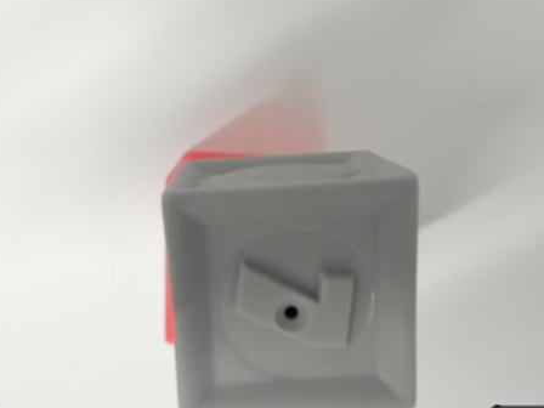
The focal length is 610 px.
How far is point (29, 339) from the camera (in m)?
0.251
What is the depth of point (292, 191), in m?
0.126
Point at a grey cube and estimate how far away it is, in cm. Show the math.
Position in the image: (290, 247)
Endpoints: (172, 292), (414, 278)
Span in the image = sqrt((414 - 172)**2 + (292 - 278)**2) = 242 px
Physical span ~ 5.2 cm
Distance = focal length * physical span / span in the image = 610 * 5.2 / 242 = 13.1 cm
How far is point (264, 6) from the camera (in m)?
0.214
